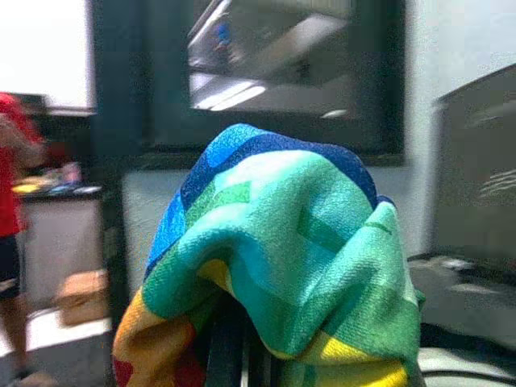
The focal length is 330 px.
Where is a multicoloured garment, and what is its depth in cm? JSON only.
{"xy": [276, 222], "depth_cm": 6.1}
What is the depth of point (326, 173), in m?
0.066
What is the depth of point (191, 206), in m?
0.072
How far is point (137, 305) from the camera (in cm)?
7.0
